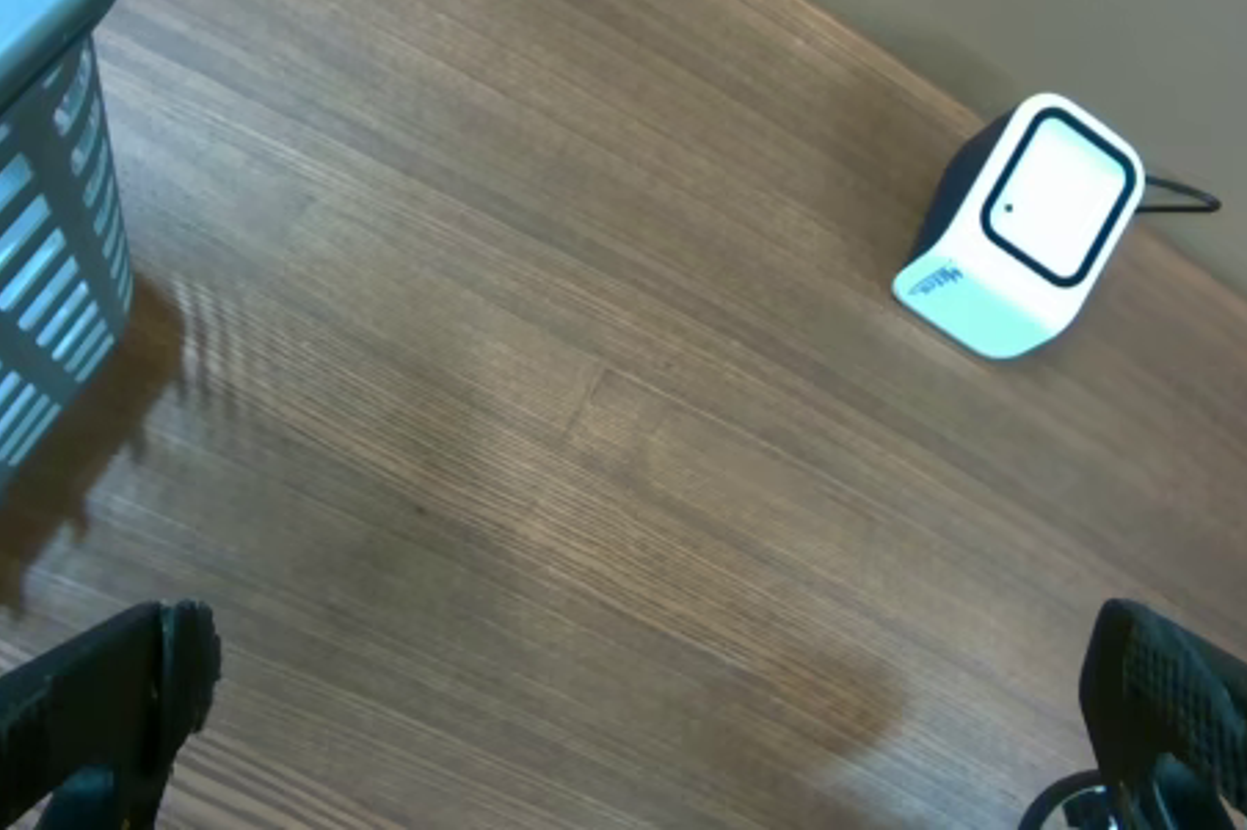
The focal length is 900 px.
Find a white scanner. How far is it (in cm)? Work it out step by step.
Location: (1044, 180)
Edge pixels: (956, 338), (1086, 110)
Span in the image = sqrt((1086 - 956)^2 + (338 - 110)^2) = 262 px
Physical span ≈ 14.2 cm
Distance = focal length * physical span / span in the image = 900 * 14.2 / 262 = 48.8 cm
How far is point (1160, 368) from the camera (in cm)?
57.8
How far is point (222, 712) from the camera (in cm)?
36.2
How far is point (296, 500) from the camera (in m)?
0.392
